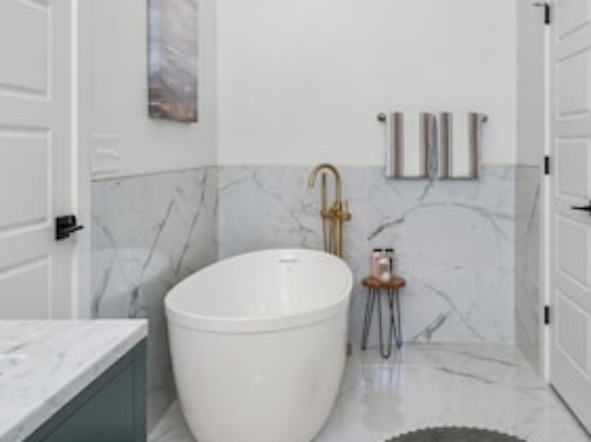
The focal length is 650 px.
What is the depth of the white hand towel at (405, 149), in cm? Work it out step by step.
Edge pixels: (402, 111), (402, 180)
Physical size ≈ 38.4 cm
Size in pixels = 180 - 111 = 69 px
Depth = focal length * physical size / size in pixels = 650 * 38.4 / 69 = 361.7 cm
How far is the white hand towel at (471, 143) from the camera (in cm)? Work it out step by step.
Edge pixels: (467, 112), (467, 180)
Physical size ≈ 38.3 cm
Size in pixels = 180 - 112 = 68 px
Depth = focal length * physical size / size in pixels = 650 * 38.3 / 68 = 366.1 cm
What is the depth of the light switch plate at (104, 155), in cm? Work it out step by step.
Edge pixels: (106, 133), (106, 176)
Physical size ≈ 14.3 cm
Size in pixels = 176 - 133 = 43 px
Depth = focal length * physical size / size in pixels = 650 * 14.3 / 43 = 216.2 cm
